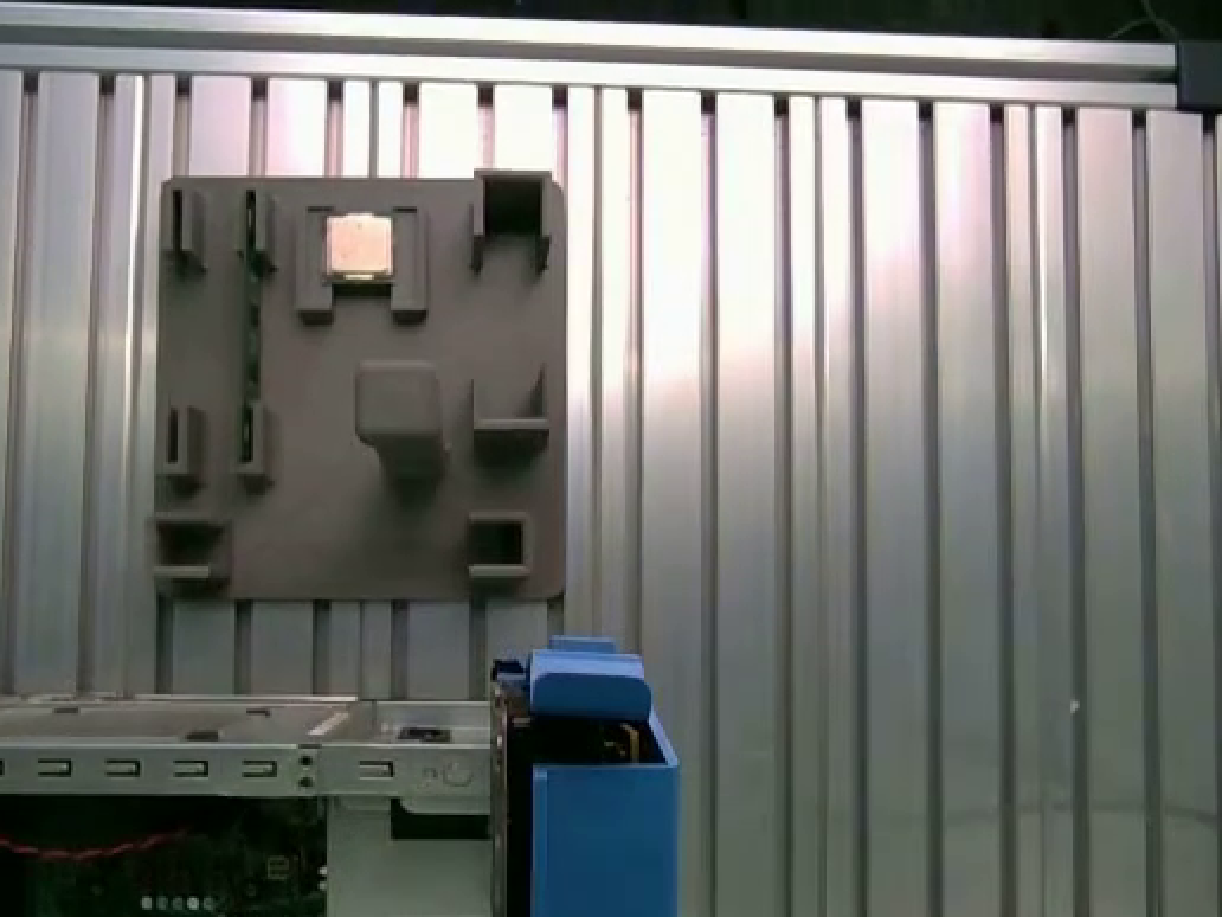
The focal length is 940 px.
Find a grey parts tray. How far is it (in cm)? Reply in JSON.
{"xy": [361, 332], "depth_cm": 47.4}
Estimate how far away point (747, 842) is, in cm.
48.0
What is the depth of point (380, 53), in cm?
49.5
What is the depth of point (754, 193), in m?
0.496
